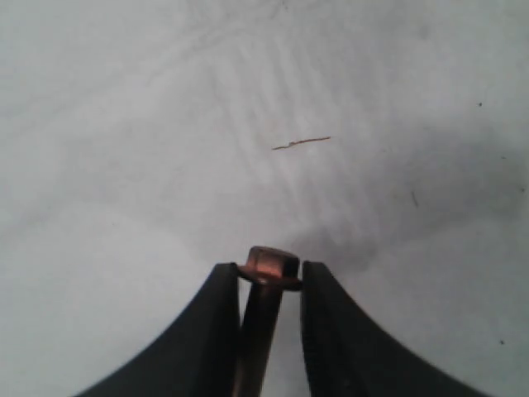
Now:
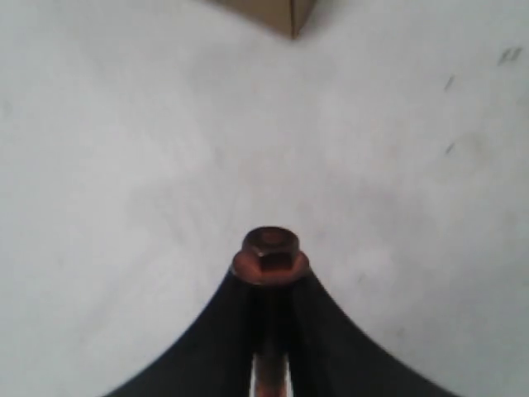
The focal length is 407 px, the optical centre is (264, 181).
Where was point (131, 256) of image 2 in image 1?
[106, 81]
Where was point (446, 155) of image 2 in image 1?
out of view
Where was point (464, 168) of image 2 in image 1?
out of view
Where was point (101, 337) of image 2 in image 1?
[56, 187]
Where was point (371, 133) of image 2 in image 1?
out of view
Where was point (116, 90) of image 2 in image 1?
out of view
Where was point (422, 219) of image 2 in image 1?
out of view
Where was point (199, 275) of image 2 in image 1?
[203, 124]
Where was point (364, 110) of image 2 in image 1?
out of view
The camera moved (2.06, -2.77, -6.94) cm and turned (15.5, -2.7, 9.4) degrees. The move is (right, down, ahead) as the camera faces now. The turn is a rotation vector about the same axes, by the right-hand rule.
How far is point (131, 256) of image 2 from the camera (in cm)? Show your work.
In image 1: (106, 81)
Lens distortion: small
With the camera's turn undone = (106, 81) rotated by (-15.5, 2.7, -9.4) degrees = (126, 218)
Disparity in y = 218 − 256 = -38 px
Pixels from centre = 218 − 181 = 37 px
Depth = (focal length × move down − pixels from centre × move ahead) ÷ disparity = (407 × (-2.77) − 37 × (-6.94)) ÷ (-38) = (-1127.39 − (-256.78)) ÷ (-38) = -870.61 ÷ (-38) = 22.9 cm
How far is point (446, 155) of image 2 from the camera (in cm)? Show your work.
In image 1: out of view, so can't triangulate
Depth by eye ≈ 21.7 cm
